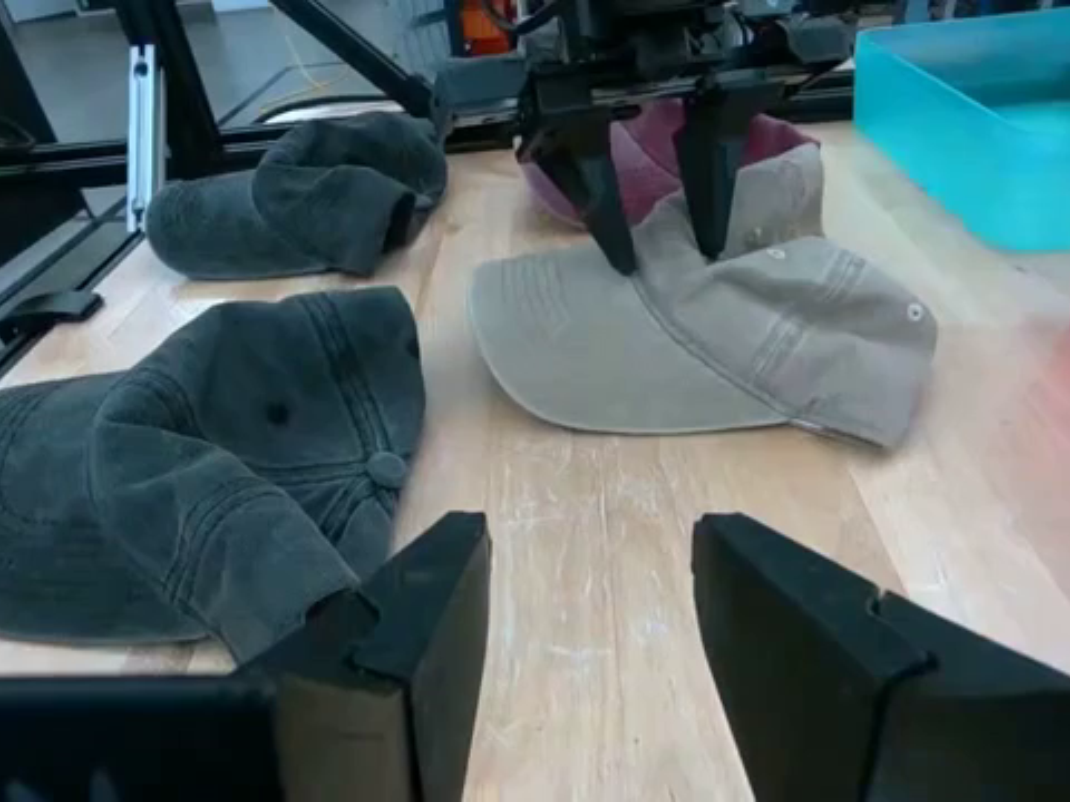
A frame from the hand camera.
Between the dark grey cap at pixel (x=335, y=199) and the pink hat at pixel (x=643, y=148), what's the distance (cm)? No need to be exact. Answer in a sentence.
The vector from the dark grey cap at pixel (x=335, y=199) to the pink hat at pixel (x=643, y=148) has a length of 20 centimeters.
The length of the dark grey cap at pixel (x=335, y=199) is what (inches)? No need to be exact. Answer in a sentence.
Along its longest axis, the dark grey cap at pixel (x=335, y=199) measures 8 inches.
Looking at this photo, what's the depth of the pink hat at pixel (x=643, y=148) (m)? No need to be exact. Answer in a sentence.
Measured from the camera, the pink hat at pixel (x=643, y=148) is 0.46 meters away.
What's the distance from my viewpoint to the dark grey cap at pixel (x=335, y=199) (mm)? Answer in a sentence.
The distance between the lens and the dark grey cap at pixel (x=335, y=199) is 449 millimeters.
